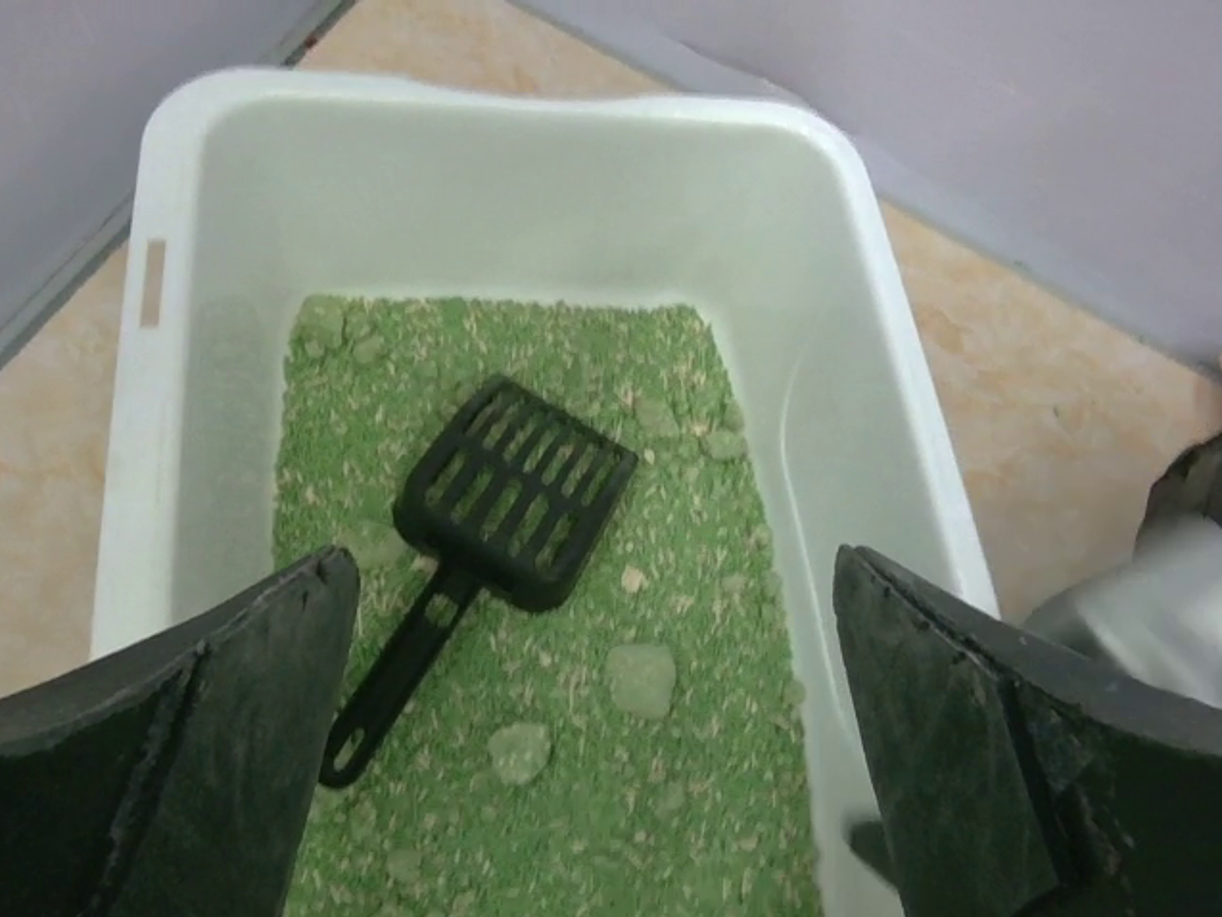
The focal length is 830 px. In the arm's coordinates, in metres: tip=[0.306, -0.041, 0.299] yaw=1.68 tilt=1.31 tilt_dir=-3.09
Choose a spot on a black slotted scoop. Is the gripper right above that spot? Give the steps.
Black slotted scoop: pixel (505, 507)
Spot straight below the gripper: (468, 736)
Gap right in the image ≈ 0.009 m
Gap up in the image ≈ 0.107 m
Image right, in the arm's axes = (cos(yaw), sin(yaw)) = (cos(1.68), sin(1.68)) = (-0.109, 0.994)
Image up, in the arm's axes = (-sin(yaw), cos(yaw)) = (-0.994, -0.109)
Move = gap right × image right + gap up × image up = 0.009 × (-0.109, 0.994) + 0.107 × (-0.994, -0.109) = (-0.107, -0.003) m
Goal = tip + move = (0.306, -0.041) + (-0.107, -0.003) = (0.199, -0.044) m
Distance to move = √((-0.107)² + (-0.003)²) = 0.107 m
Lined up (within 0.02 m)? 0.107 ≥ 0.02, so no
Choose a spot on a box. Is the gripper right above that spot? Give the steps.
Box: pixel (534, 116)
Spot straight below the gripper: (468, 736)
Gap right in the image ≈ 0.001 m
Gap up in the image ≈ 0.254 m
Image right, in the arm's axes = (cos(yaw), sin(yaw)) = (cos(1.68), sin(1.68)) = (-0.109, 0.994)
Image up, in the arm's axes = (-sin(yaw), cos(yaw)) = (-0.994, -0.109)
Move = gap right × image right + gap up × image up = 0.001 × (-0.109, 0.994) + 0.254 × (-0.994, -0.109) = (-0.253, -0.027) m
Goal = tip + move = (0.306, -0.041) + (-0.253, -0.027) = (0.053, -0.068) m
Distance to move = √((-0.253)² + (-0.027)²) = 0.254 m
Lined up (within 0.02 m)? 0.254 ≥ 0.02, so no
